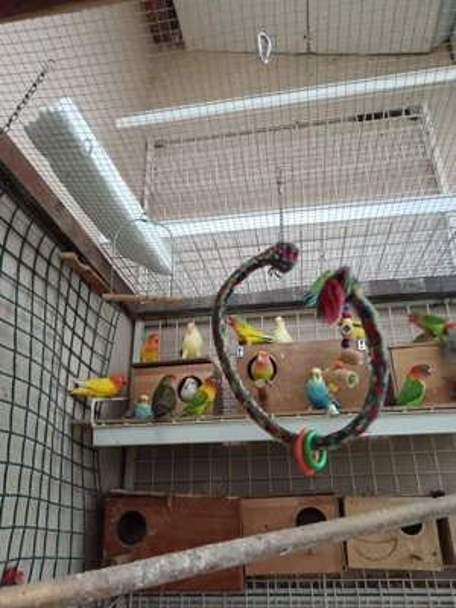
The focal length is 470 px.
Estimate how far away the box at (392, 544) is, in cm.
105.9
